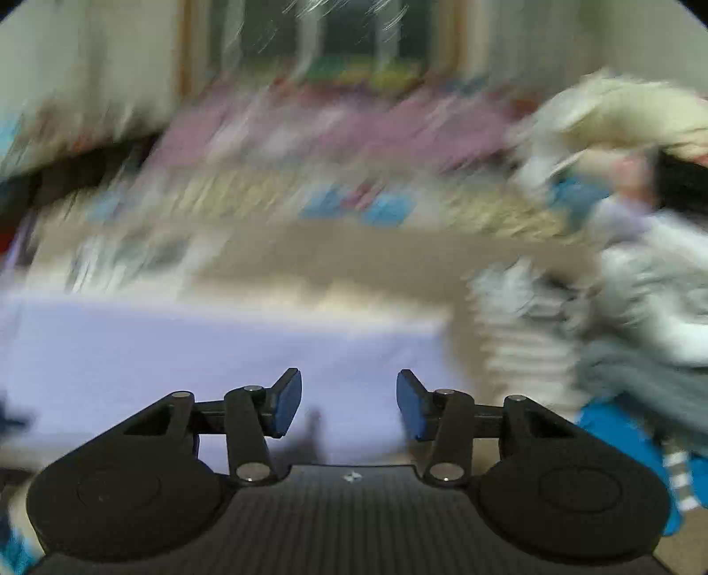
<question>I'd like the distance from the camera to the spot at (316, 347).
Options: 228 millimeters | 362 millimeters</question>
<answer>228 millimeters</answer>
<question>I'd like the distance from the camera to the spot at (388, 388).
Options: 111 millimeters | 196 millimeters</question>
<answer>196 millimeters</answer>
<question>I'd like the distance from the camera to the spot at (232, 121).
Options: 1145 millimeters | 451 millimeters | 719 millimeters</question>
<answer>1145 millimeters</answer>
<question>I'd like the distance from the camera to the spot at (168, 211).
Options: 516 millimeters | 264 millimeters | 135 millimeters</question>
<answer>516 millimeters</answer>
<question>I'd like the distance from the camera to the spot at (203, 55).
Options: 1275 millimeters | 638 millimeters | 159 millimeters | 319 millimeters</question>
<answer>1275 millimeters</answer>
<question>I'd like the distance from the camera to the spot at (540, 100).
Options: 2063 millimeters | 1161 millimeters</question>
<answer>1161 millimeters</answer>
